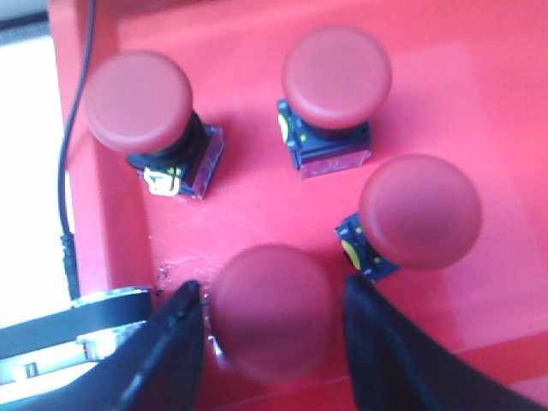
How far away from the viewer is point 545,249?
0.681 ft

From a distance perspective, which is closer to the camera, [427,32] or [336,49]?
[336,49]

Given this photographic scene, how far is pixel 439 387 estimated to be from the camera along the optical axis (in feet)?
0.219

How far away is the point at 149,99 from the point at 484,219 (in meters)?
0.168

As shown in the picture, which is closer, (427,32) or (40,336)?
(40,336)

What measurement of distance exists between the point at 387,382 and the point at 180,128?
0.106 meters

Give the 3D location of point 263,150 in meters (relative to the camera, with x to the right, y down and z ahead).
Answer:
(-0.004, -0.024, 0.225)

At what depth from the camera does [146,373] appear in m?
0.072

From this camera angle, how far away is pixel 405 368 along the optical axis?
0.073 metres

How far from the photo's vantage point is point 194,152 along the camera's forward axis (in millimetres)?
187

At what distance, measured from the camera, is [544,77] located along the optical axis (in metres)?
0.230

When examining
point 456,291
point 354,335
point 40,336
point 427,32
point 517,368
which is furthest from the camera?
point 427,32

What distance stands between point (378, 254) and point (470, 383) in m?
0.100

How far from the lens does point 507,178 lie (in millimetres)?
217

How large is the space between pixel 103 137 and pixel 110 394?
10.2 cm

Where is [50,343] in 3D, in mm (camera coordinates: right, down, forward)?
(-73, 49, 140)

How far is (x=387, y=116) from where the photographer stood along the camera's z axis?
0.227m

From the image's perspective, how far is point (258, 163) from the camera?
8.78 inches

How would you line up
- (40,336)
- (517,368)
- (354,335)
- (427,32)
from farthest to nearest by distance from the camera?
(427,32) → (517,368) → (40,336) → (354,335)

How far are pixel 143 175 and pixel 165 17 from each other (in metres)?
0.105

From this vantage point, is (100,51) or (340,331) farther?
(100,51)

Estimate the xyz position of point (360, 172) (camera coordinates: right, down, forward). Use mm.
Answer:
(47, -12, 220)

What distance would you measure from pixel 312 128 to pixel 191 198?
0.257ft
